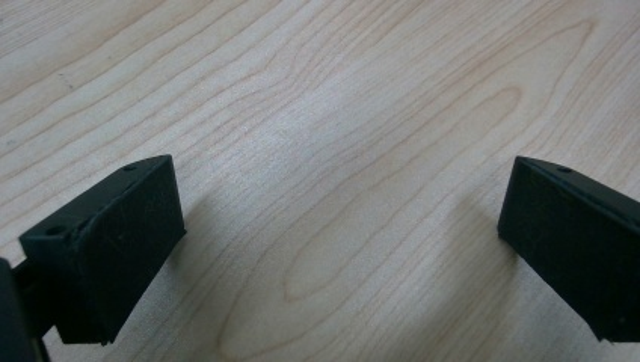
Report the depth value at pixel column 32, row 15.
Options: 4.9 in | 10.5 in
4.9 in
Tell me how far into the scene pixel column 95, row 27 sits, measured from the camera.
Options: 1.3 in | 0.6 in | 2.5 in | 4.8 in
4.8 in
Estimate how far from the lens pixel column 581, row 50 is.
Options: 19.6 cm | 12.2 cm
12.2 cm
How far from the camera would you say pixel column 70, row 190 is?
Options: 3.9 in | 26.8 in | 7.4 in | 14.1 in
3.9 in
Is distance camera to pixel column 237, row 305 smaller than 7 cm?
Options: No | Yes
No
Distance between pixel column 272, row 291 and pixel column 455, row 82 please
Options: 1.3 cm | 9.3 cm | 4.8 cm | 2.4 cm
9.3 cm
